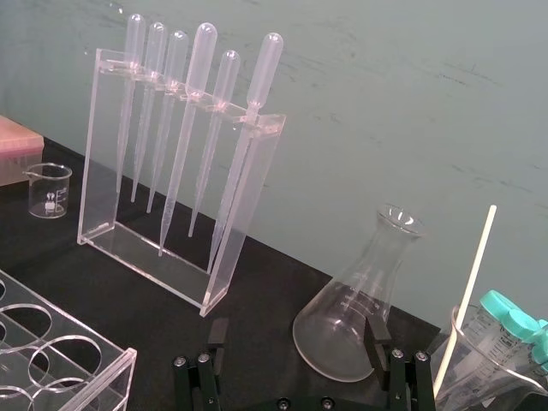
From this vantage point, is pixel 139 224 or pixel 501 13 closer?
pixel 139 224

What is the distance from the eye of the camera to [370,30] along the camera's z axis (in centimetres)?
55.6

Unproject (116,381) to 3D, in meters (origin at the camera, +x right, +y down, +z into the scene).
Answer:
(-0.084, 0.089, 0.175)

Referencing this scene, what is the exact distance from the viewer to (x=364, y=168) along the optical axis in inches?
24.63

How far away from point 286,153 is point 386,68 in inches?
9.27

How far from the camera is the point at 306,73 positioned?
0.615m

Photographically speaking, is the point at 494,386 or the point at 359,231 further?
the point at 359,231

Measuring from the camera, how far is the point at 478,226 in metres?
0.584

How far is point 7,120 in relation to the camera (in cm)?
40.7

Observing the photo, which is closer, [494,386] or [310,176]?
[494,386]

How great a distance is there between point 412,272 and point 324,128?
323 mm

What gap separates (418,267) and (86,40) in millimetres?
861

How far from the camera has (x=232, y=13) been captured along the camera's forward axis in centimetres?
62.7

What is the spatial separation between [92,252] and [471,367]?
1.126 ft

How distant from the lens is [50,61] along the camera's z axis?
2.626 feet

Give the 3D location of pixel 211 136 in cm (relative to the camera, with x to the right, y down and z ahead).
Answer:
(-5.2, -5.8, 26.3)

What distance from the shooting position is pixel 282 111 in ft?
2.141
